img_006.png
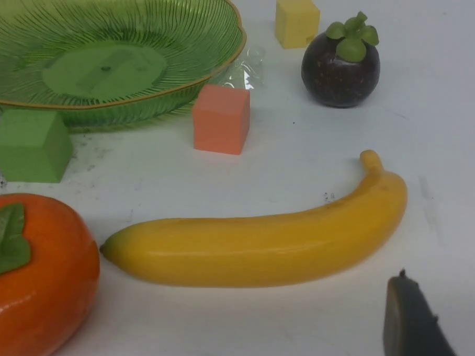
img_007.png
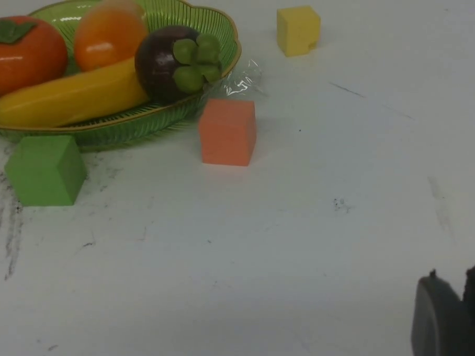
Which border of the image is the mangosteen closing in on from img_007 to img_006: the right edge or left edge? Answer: right edge
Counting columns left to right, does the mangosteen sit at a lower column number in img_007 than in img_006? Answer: yes
